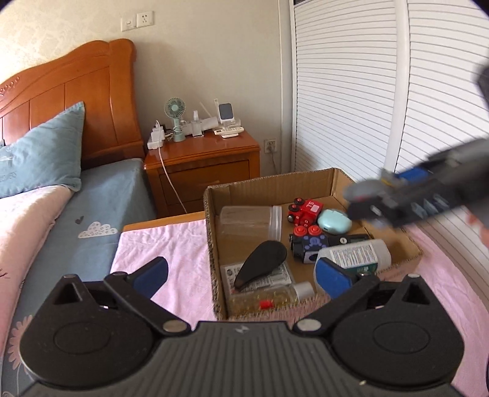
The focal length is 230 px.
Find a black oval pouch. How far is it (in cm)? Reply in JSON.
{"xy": [263, 266], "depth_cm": 27.6}
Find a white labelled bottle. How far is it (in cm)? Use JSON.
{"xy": [358, 253], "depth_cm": 22.7}
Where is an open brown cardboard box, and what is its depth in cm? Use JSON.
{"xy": [315, 179], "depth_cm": 41.5}
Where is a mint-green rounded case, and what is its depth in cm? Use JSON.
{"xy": [335, 221], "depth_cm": 33.6}
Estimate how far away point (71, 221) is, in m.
0.58
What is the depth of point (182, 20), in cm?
85.3
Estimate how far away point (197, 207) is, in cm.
100.4
